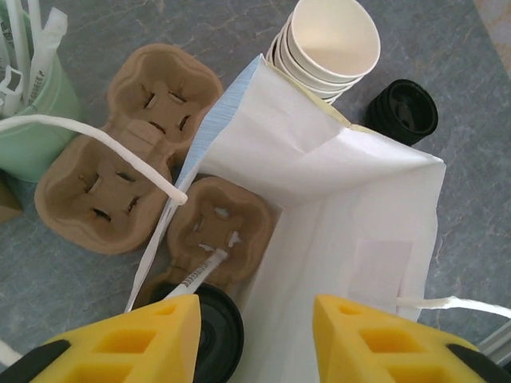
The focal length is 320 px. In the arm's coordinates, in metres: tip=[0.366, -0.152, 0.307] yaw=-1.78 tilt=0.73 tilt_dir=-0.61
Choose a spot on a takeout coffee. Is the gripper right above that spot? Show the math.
Takeout coffee: pixel (214, 333)
Going straight down, the gripper lands at: (180, 274)
Offset right in the picture: about 0.019 m
Offset up in the picture: about -0.043 m
Picture right, in the arm's axes = (cos(yaw), sin(yaw)) = (cos(-1.78), sin(-1.78)) = (-0.208, -0.978)
Picture up, in the arm's axes = (-sin(yaw), cos(yaw)) = (0.978, -0.208)
Move = offset right * picture right + offset up * picture up = 0.019 * (-0.208, -0.978) + (-0.043) * (0.978, -0.208) = (-0.046, -0.010) m
New position = tip + move = (0.366, -0.152) + (-0.046, -0.010) = (0.320, -0.162) m
Length of the move = sqrt((-0.046)^2 + (-0.010)^2) = 0.047 m
Lined up (within 0.02 m)? 0.047 >= 0.02, so no
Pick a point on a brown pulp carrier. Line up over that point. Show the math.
Brown pulp carrier: pixel (219, 231)
Going straight down, the gripper lands at: (180, 274)
Offset right in the picture: about 0.048 m
Offset up in the picture: about 0.048 m
Picture right, in the arm's axes = (cos(yaw), sin(yaw)) = (cos(-1.78), sin(-1.78)) = (-0.208, -0.978)
Picture up, in the arm's axes = (-sin(yaw), cos(yaw)) = (0.978, -0.208)
Move = offset right * picture right + offset up * picture up = 0.048 * (-0.208, -0.978) + 0.048 * (0.978, -0.208) = (0.037, -0.057) m
New position = tip + move = (0.366, -0.152) + (0.037, -0.057) = (0.403, -0.209) m
Length of the move = sqrt(0.037^2 + (-0.057)^2) = 0.068 m
Lined up already (within 0.02 m)? 0.068 >= 0.02, so no
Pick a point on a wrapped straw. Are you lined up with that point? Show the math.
Wrapped straw: pixel (199, 271)
Going straight down, the gripper lands at: (180, 274)
Offset right in the picture: about 0.017 m
Offset up in the picture: about 0.003 m
Picture right, in the arm's axes = (cos(yaw), sin(yaw)) = (cos(-1.78), sin(-1.78)) = (-0.208, -0.978)
Picture up, in the arm's axes = (-sin(yaw), cos(yaw)) = (0.978, -0.208)
Move = offset right * picture right + offset up * picture up = 0.017 * (-0.208, -0.978) + 0.003 * (0.978, -0.208) = (-0.001, -0.017) m
New position = tip + move = (0.366, -0.152) + (-0.001, -0.017) = (0.365, -0.169) m
Length of the move = sqrt((-0.001)^2 + (-0.017)^2) = 0.017 m
Lined up (within 0.02 m)? 0.017 < 0.02, so yes
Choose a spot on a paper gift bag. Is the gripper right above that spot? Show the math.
Paper gift bag: pixel (343, 207)
Going straight down, the gripper lands at: (180, 274)
Offset right in the picture: about 0.103 m
Offset up in the picture: about 0.050 m
Picture right, in the arm's axes = (cos(yaw), sin(yaw)) = (cos(-1.78), sin(-1.78)) = (-0.208, -0.978)
Picture up, in the arm's axes = (-sin(yaw), cos(yaw)) = (0.978, -0.208)
Move = offset right * picture right + offset up * picture up = 0.103 * (-0.208, -0.978) + 0.050 * (0.978, -0.208) = (0.027, -0.111) m
New position = tip + move = (0.366, -0.152) + (0.027, -0.111) = (0.393, -0.263) m
Length of the move = sqrt(0.027^2 + (-0.111)^2) = 0.114 m
Lined up (within 0.02 m)? 0.114 >= 0.02, so no
